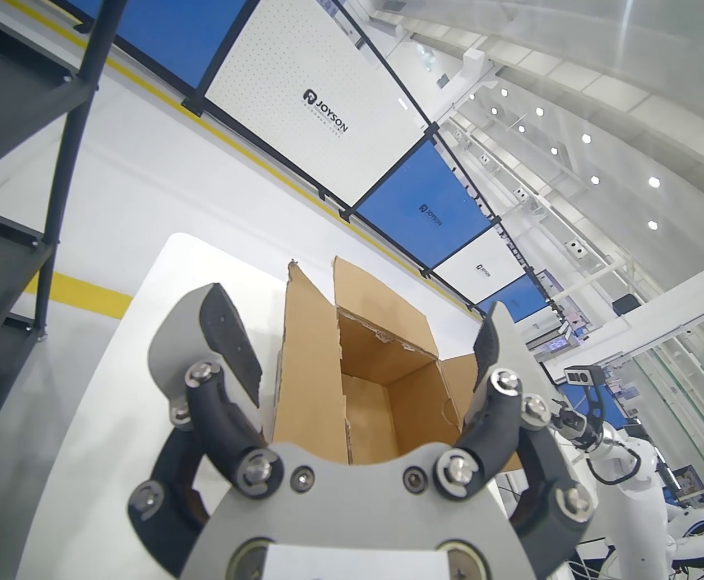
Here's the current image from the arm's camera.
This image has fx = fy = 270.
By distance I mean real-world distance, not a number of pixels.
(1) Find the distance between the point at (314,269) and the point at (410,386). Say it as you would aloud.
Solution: four feet
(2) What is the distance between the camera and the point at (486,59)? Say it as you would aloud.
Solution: eighteen feet
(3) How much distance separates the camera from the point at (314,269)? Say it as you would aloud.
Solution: six feet
